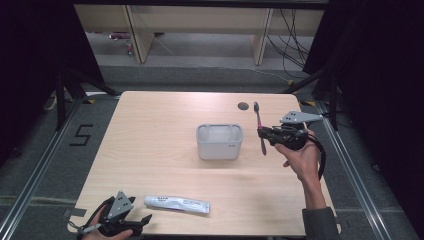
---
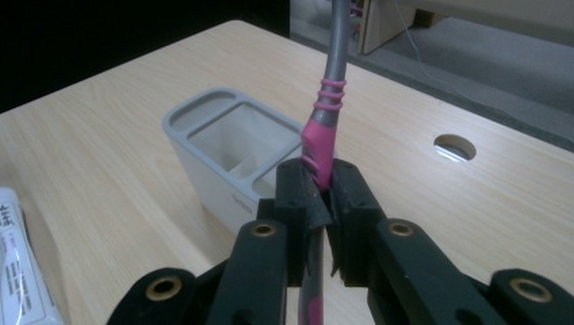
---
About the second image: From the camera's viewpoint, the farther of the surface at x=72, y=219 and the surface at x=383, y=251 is the surface at x=72, y=219.
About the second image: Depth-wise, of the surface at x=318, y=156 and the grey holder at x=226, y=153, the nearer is the surface at x=318, y=156.
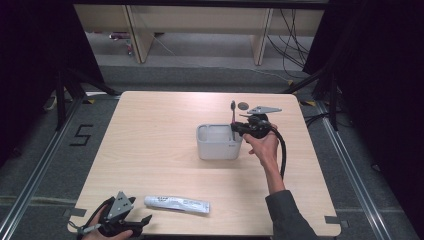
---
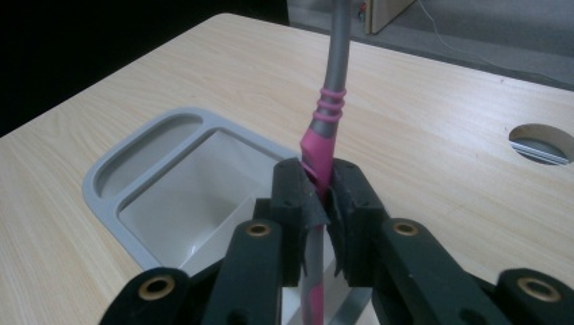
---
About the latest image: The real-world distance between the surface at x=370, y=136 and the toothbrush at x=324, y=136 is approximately 21cm.
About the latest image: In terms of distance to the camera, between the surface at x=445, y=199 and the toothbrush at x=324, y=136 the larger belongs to the surface at x=445, y=199.
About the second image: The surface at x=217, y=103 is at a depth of 28cm.
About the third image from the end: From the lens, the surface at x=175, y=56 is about 56cm away.
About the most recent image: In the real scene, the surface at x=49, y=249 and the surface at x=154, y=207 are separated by 20cm, point to point.
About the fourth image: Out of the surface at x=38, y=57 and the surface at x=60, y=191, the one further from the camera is the surface at x=38, y=57.
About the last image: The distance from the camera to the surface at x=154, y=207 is 15cm.
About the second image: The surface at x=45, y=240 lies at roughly 31cm from the camera.
